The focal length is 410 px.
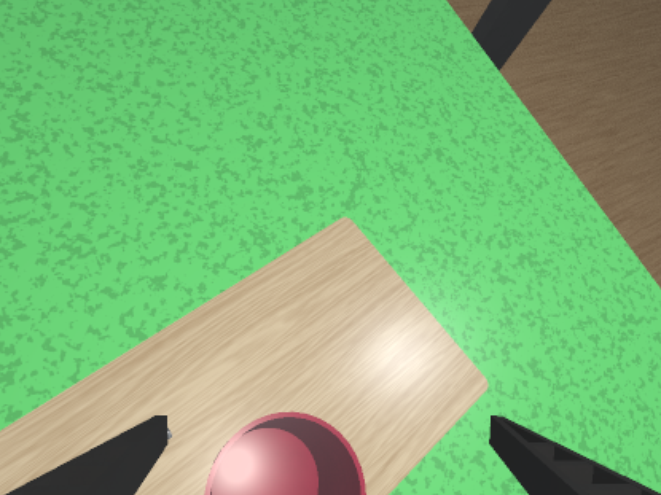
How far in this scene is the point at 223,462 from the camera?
0.989 ft

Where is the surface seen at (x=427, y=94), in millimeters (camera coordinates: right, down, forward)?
(125, -196, 564)

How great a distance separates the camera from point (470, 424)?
14.62 inches

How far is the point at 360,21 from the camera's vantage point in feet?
1.95

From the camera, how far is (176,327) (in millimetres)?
344

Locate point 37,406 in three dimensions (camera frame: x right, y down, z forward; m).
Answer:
(-0.220, 0.120, 0.292)

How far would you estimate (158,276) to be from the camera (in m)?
0.36

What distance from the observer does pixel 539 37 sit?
2.42 metres

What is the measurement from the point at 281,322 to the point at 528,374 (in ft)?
0.85

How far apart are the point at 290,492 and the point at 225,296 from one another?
17.4 cm

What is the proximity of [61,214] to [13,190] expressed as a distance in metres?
0.04

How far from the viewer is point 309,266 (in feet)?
1.32

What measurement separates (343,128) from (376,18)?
0.21m

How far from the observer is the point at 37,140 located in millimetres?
392

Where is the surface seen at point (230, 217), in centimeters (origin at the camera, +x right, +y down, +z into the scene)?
(-10.0, -2.8, 40.7)

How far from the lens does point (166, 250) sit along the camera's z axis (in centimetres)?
37.5
